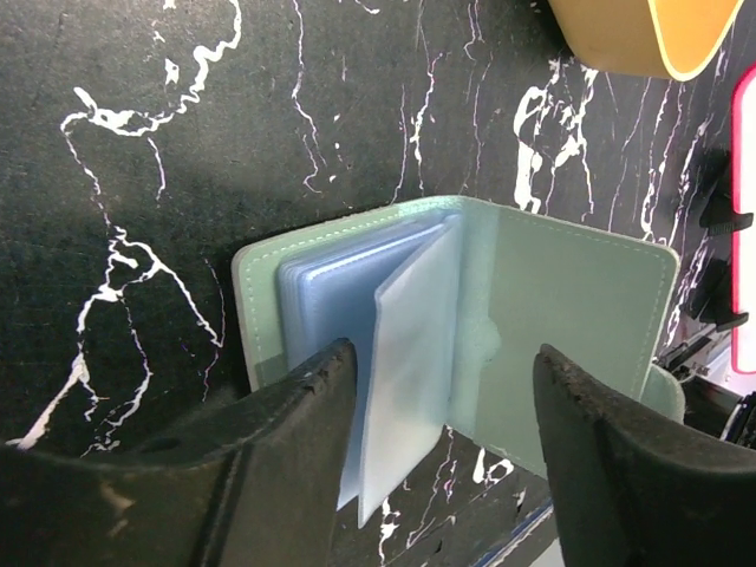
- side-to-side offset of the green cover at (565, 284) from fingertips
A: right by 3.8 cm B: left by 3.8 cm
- A: right by 3.8 cm
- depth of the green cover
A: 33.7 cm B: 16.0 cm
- B: 16.0 cm
